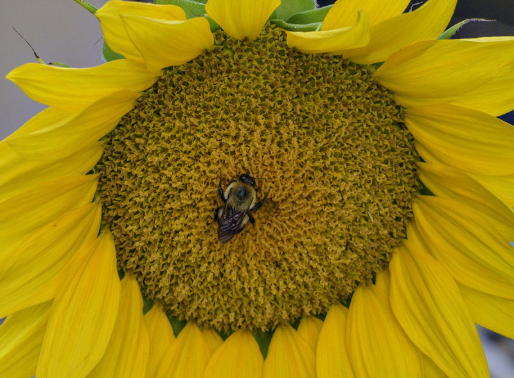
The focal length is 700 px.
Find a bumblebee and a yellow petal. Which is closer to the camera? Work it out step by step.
Bumblebee: at (236, 206), depth ≈ 20.7 cm
Yellow petal: at (79, 82), depth ≈ 18.0 cm
Compare the depths: 18.0 < 20.7
Answer: yellow petal
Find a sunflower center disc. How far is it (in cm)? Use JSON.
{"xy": [277, 143], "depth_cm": 20.7}
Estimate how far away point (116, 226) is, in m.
0.215
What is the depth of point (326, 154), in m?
0.209
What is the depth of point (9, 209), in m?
0.190
